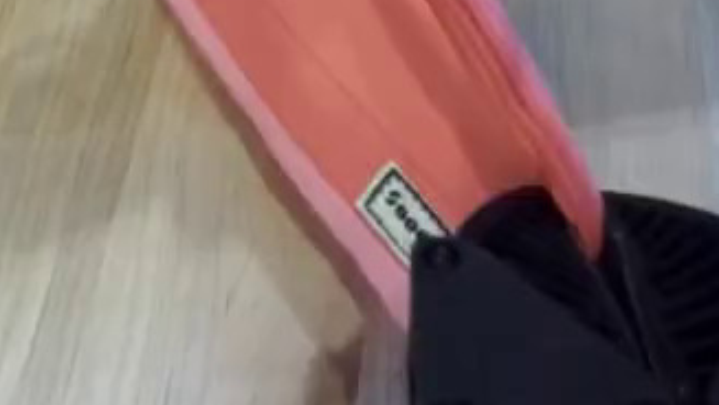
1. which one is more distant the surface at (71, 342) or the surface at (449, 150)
The surface at (71, 342).
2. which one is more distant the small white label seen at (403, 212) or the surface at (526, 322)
The small white label seen at (403, 212).
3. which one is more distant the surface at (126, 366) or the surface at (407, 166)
The surface at (126, 366).
